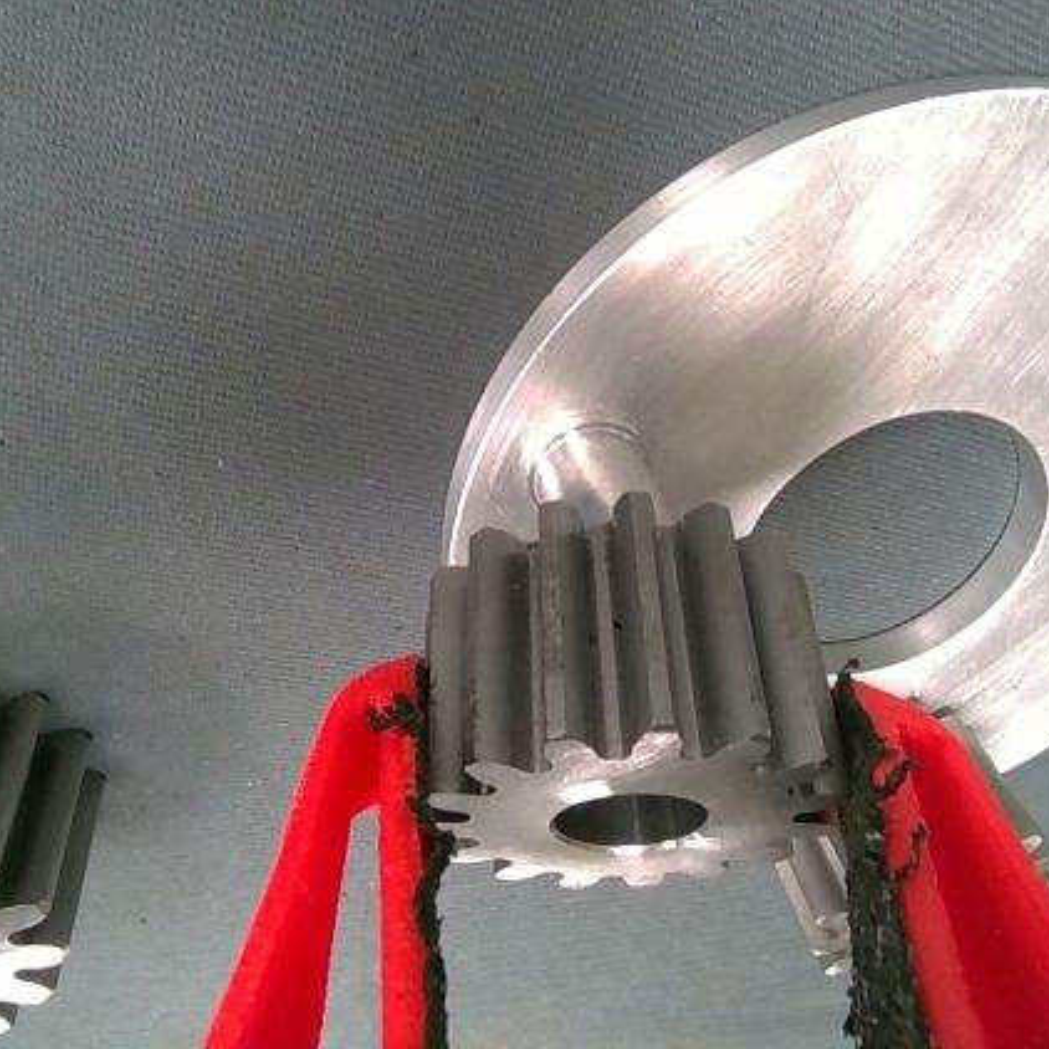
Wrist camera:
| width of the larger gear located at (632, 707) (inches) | 1.4 |
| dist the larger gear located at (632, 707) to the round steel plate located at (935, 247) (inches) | 3.0 |
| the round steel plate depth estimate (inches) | 4.8 |
